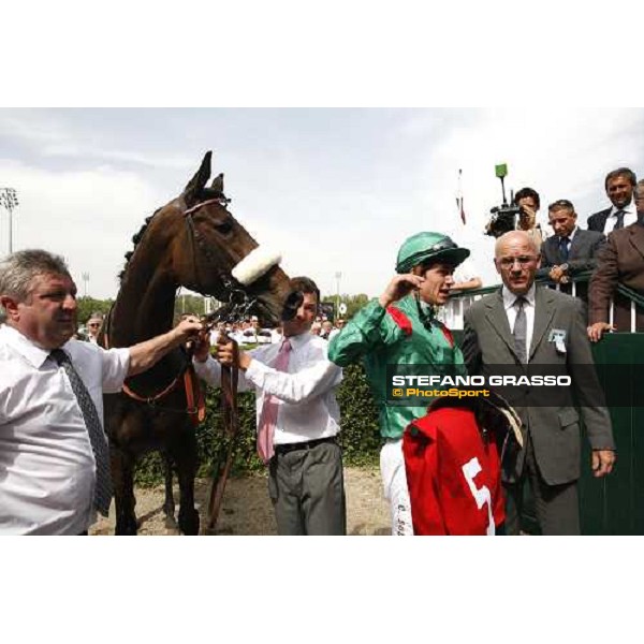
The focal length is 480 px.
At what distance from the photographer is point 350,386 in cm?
534

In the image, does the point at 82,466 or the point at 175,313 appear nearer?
the point at 82,466

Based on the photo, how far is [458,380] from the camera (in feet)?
7.08

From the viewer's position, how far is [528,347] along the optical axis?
7.32 feet

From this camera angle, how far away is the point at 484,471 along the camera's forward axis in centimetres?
199

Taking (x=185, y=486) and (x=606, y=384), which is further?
(x=185, y=486)

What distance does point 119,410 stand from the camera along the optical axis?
121 inches

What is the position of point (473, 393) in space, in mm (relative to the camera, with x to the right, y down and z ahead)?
(680, 320, 2164)

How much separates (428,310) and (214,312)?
1.19m

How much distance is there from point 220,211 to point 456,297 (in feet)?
4.50

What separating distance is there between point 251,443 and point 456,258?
14.7 ft

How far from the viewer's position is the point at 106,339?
311 cm

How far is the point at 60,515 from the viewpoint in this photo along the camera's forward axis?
1866 millimetres

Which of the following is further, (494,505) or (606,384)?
(606,384)

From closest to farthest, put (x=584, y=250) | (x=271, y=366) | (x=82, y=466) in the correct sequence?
(x=82, y=466)
(x=271, y=366)
(x=584, y=250)

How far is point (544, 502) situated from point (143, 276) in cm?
252

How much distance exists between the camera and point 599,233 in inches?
120

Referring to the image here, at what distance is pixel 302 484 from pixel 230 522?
8.64 feet

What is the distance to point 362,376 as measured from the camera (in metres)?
5.34

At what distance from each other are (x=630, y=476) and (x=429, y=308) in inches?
79.7

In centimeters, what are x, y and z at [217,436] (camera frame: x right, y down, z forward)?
(-120, 131, 552)

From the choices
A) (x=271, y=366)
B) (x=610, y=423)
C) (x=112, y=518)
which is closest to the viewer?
(x=610, y=423)

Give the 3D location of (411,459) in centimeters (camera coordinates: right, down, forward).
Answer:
(35, 53, 187)
